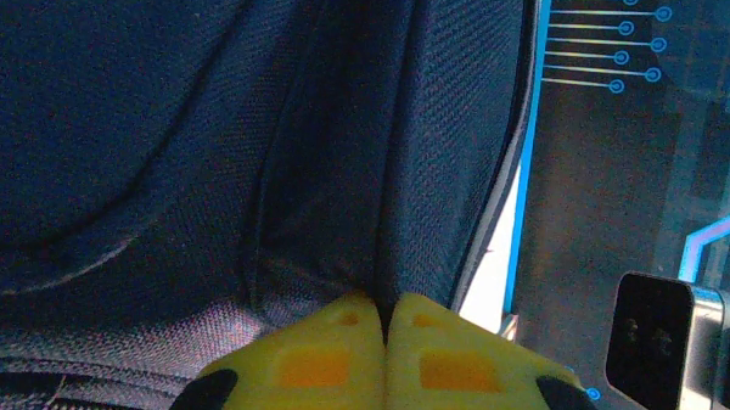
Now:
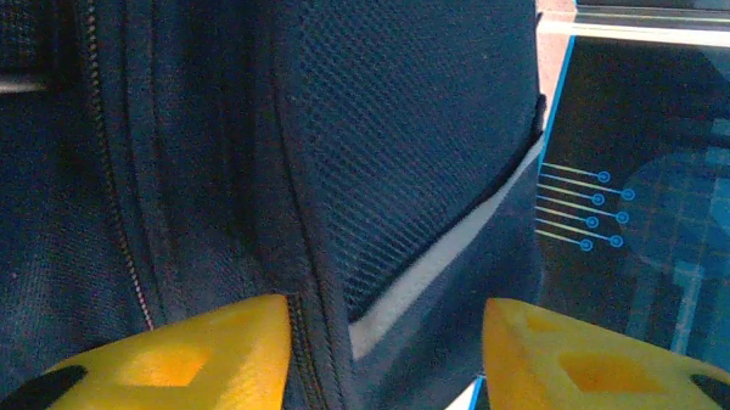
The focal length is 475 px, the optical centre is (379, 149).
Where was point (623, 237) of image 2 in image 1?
[661, 69]
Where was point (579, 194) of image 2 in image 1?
[602, 26]
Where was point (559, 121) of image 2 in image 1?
out of view
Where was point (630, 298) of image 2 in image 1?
[675, 138]
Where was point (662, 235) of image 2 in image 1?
[710, 56]
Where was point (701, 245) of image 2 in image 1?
out of view
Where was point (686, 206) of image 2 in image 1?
out of view
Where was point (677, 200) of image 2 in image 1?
[728, 7]
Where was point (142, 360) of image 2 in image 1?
on the gripper
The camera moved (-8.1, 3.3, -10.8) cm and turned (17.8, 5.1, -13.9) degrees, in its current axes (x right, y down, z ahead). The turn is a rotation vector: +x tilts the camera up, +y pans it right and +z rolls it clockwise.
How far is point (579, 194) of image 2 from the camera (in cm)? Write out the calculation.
Match in image 1: (602, 26)
Lens distortion: small
Corrected for the turn = (602, 26) rotated by (-17.8, -5.1, 13.9) degrees = (554, 226)
Shift in y = 226 - 194 = 32 px
Pixels from centre = 226 - 149 = 77 px
Depth = (focal length * move down - pixels from centre * move ahead) / shift = (475 * 3.3 - 77 * (-10.8)) / 32 = (1567.5 - (-831.6)) / 32 = 2399.1 / 32 = 75.0 cm
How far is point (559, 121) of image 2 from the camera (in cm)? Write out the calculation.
Match in image 1: out of view, so can't triangulate
Depth by eye: about 80.2 cm
